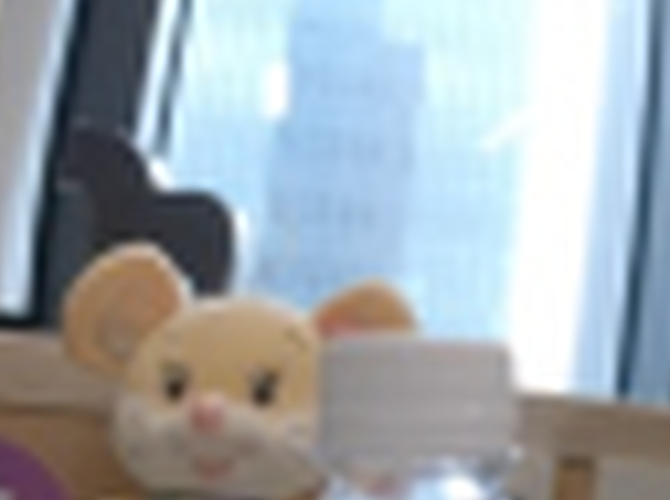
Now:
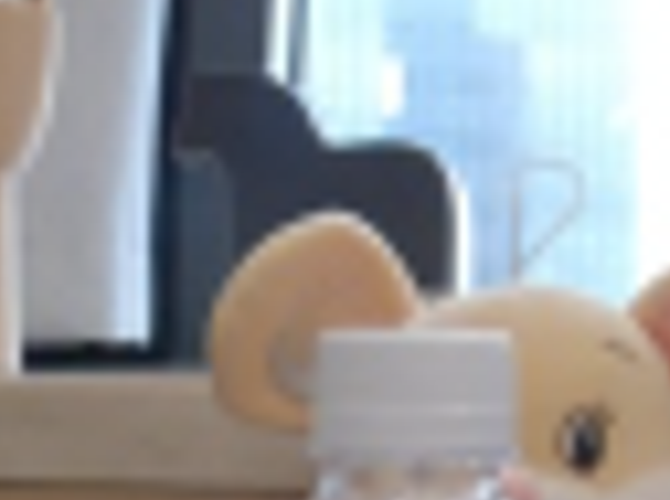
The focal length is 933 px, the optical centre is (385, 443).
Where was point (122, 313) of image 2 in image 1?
[5, 286]
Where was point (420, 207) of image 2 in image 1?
[209, 239]
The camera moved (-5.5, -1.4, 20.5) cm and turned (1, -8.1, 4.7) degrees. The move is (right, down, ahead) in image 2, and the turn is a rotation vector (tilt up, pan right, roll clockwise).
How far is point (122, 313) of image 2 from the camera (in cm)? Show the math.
Match in image 1: (5, 286)
Lens distortion: too large to triangulate
Depth by eye ≈ 70.2 cm
